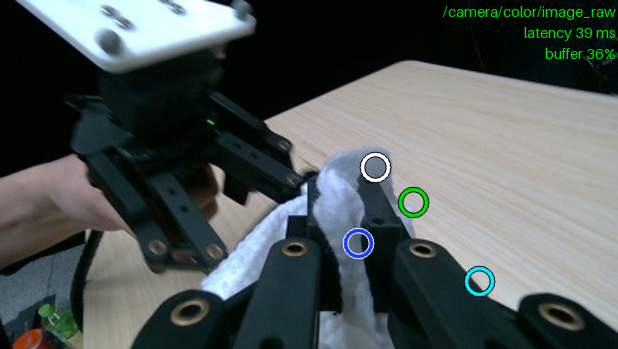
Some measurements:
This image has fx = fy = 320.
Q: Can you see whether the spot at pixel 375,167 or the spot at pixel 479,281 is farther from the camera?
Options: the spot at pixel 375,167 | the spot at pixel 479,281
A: the spot at pixel 479,281
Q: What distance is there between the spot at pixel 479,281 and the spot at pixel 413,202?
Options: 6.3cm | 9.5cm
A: 9.5cm
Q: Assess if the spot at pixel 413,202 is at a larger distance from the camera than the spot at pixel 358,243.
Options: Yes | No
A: Yes
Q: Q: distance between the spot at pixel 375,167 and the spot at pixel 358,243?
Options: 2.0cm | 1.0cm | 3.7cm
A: 3.7cm
